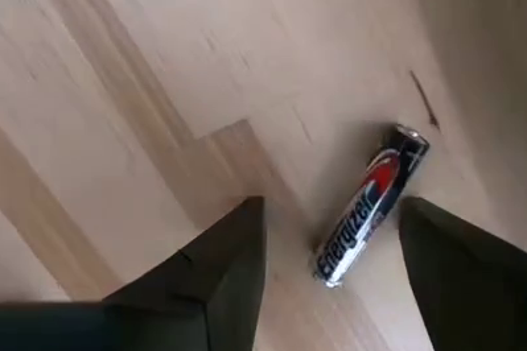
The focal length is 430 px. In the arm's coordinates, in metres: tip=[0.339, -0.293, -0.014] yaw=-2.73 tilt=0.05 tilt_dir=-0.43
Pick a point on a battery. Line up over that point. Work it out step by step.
Battery: at (404, 147)
Where the gripper would land: (341, 214)
Error right in the image ~ 0.010 m
Error up in the image ~ 0.024 m
Image right, in the arm's axes = (cos(yaw), sin(yaw)) = (cos(-2.73), sin(-2.73)) = (-0.916, -0.400)
Image up, in the arm's axes = (-sin(yaw), cos(yaw)) = (0.400, -0.916)
Move = error right * image right + error up * image up = 0.010 * (-0.916, -0.400) + 0.024 * (0.400, -0.916) = (0.000, -0.026) m
Goal = tip + move = (0.339, -0.293) + (0.000, -0.026) = (0.339, -0.319) m
Distance to move = sqrt(0.000**2 + (-0.026)**2) = 0.026 m
Lined up before the move (within 0.02 m)? 0.026 >= 0.02, so no
